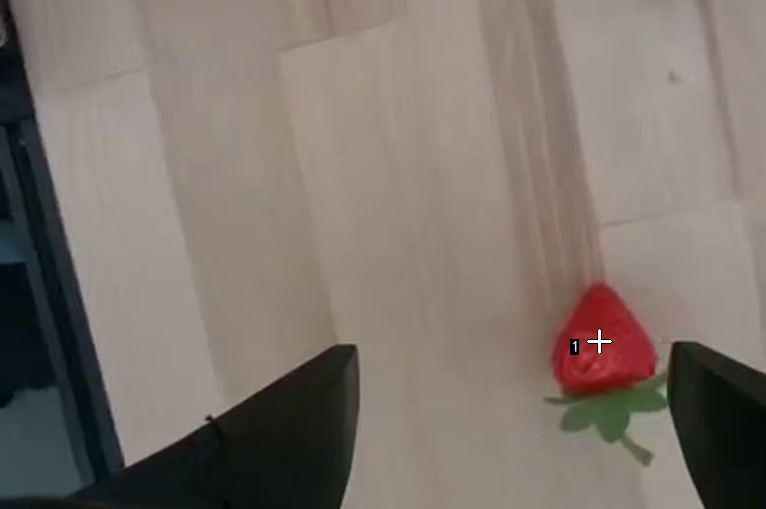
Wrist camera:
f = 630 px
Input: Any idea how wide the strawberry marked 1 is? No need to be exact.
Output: 29 millimeters
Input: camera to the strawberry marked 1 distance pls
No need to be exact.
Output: 185 millimeters
